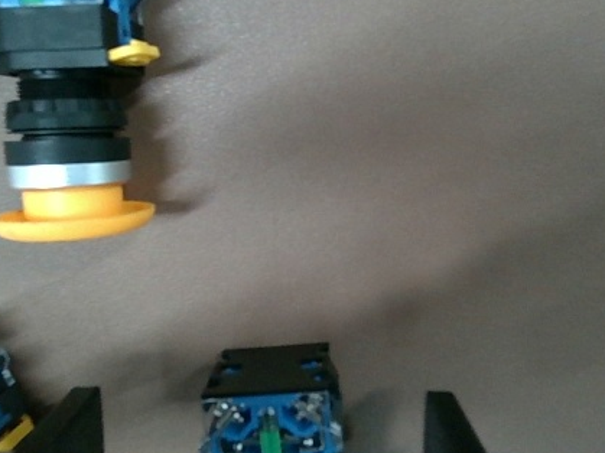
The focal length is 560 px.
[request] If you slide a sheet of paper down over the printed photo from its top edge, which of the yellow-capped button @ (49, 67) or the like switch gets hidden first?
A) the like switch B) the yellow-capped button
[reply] B
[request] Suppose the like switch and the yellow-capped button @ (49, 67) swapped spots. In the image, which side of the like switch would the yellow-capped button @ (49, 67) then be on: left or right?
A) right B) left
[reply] A
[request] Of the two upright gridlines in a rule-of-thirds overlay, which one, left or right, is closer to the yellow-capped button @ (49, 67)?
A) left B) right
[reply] A
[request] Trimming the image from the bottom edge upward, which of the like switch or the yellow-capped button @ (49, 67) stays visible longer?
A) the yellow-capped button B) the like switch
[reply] A
